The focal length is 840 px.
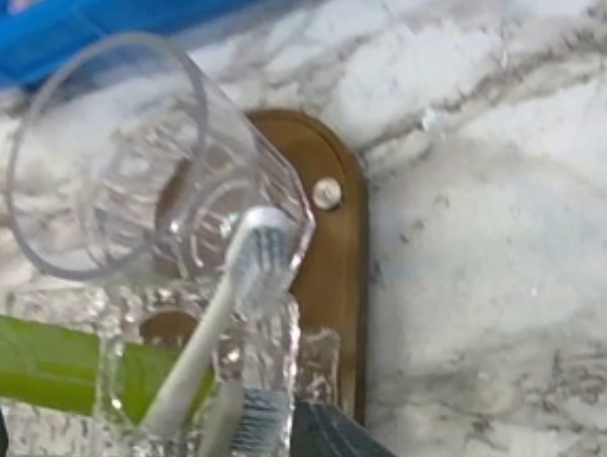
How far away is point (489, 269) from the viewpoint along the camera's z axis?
0.317m

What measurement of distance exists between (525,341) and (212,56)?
0.678 ft

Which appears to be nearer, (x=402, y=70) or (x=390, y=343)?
(x=390, y=343)

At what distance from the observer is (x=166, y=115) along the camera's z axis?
310 millimetres

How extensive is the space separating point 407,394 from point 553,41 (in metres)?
0.142

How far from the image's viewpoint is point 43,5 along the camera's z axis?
0.397 meters

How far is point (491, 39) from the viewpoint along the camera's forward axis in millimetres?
346

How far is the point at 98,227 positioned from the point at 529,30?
180 mm

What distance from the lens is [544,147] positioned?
1.057 ft

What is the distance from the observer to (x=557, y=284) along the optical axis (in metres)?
0.304

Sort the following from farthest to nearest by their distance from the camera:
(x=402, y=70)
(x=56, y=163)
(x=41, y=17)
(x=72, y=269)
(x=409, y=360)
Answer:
(x=41, y=17) → (x=402, y=70) → (x=409, y=360) → (x=56, y=163) → (x=72, y=269)

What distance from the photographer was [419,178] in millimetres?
341

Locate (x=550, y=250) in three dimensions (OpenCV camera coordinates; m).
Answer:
(0.086, 0.009, 0.309)

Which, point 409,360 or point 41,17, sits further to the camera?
point 41,17

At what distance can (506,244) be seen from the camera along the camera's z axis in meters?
0.317

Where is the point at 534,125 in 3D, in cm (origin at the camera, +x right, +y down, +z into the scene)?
(8.3, -3.7, 32.7)

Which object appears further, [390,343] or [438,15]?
[438,15]

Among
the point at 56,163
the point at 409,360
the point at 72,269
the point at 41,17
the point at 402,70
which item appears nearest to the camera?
the point at 72,269

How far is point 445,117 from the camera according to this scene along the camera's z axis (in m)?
0.345

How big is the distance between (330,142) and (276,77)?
0.237ft

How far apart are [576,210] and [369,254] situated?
78 millimetres

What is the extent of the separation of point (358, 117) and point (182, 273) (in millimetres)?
132

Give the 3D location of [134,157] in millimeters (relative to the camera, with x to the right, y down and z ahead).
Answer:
(-65, -27, 318)
